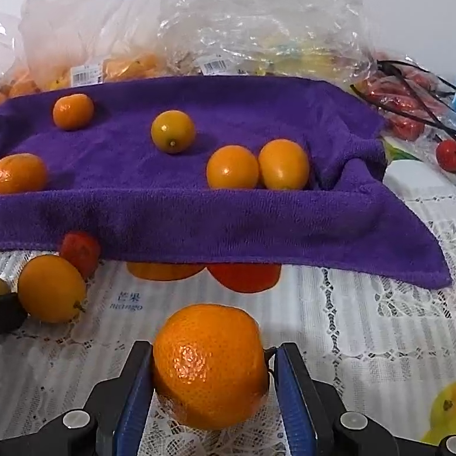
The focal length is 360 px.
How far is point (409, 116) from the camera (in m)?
0.258
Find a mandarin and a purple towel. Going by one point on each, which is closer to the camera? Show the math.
Mandarin: pixel (209, 364), depth ≈ 10.2 cm
Purple towel: pixel (149, 208), depth ≈ 17.1 cm
Comparison: 10.2 < 17.1
Closer: mandarin
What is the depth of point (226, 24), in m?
0.295
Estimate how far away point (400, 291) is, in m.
0.166
